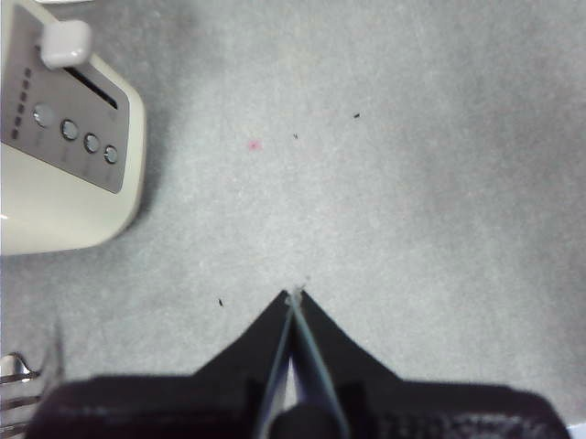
Based on the wrist camera, what up or down move of the end effector aligns it with the rack at pixel (19,375)? Answer: On the wrist cam picture, the rack at pixel (19,375) is away from where the fingers aim, vertically, by 16.5 centimetres down.
how far sideways is the rack at pixel (19,375) from the tool tip Answer: The side offset from the fingertips to the rack at pixel (19,375) works out to 22.5 centimetres to the left.
What is the projected distance from the fingertips to the rack at pixel (19,375) along the approach direction? Answer: Along the gripper's pointing direction, the rack at pixel (19,375) lies ahead of the fingertips by 14.8 centimetres.
